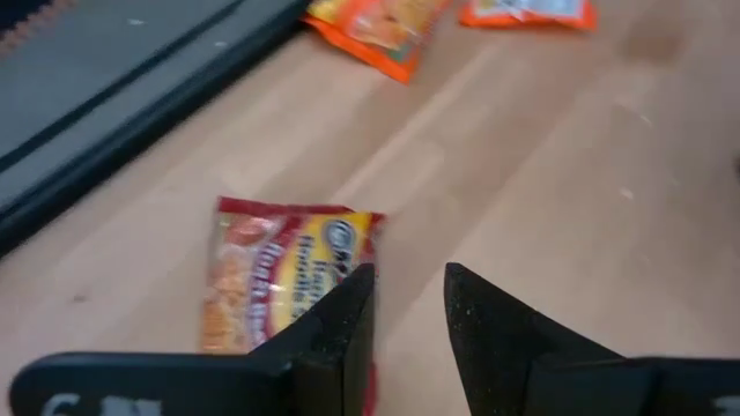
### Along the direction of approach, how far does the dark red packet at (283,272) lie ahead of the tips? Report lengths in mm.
87 mm forward.

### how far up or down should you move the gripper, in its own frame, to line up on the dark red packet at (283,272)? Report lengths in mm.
Move 47 mm down.

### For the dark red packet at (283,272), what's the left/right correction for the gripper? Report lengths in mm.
60 mm left or so.

